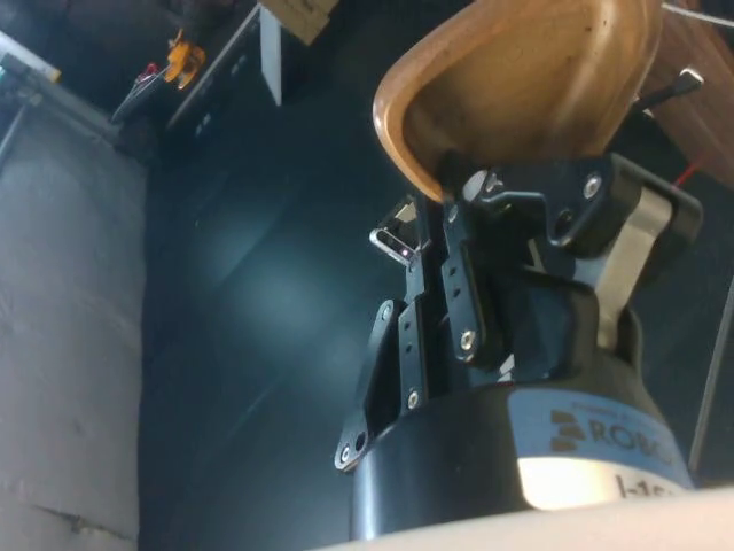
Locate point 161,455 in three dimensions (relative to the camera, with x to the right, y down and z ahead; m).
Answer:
(-0.732, 0.589, 2.470)

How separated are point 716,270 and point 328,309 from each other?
118.1 cm

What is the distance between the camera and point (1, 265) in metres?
2.882

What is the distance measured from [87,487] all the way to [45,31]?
3.166 metres

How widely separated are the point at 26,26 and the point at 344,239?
3110mm

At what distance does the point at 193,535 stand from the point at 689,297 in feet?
5.010

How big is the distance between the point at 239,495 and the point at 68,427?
79.3cm

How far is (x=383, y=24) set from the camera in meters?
2.919

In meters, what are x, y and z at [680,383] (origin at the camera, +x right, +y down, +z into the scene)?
(0.516, 0.159, 1.165)

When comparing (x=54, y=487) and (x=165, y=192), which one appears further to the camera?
(x=165, y=192)

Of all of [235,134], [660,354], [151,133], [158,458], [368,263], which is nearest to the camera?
[660,354]

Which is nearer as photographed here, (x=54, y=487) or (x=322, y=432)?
(x=322, y=432)

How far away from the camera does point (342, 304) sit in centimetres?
209.5

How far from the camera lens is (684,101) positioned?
3.325 ft

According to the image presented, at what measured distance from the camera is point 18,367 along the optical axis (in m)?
2.481

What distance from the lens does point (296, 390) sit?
80.29 inches

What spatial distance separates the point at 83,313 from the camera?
3.009m

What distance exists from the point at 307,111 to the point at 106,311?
126.7 centimetres

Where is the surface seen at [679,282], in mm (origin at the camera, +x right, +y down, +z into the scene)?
(554, -9, 1256)

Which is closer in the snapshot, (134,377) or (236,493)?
(236,493)

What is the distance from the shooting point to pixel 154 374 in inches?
113.80

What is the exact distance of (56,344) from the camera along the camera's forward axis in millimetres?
2723

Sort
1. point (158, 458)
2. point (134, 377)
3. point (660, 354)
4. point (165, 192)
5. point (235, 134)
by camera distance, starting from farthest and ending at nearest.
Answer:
point (165, 192) > point (235, 134) > point (134, 377) > point (158, 458) > point (660, 354)
